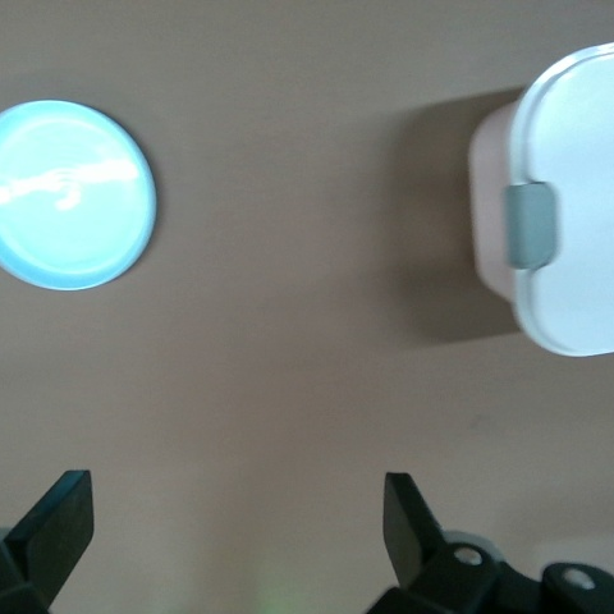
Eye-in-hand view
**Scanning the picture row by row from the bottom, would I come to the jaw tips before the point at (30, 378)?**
yes

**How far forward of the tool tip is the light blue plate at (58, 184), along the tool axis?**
351 millimeters

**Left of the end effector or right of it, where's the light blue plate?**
left

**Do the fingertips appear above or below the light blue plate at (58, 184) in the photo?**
below

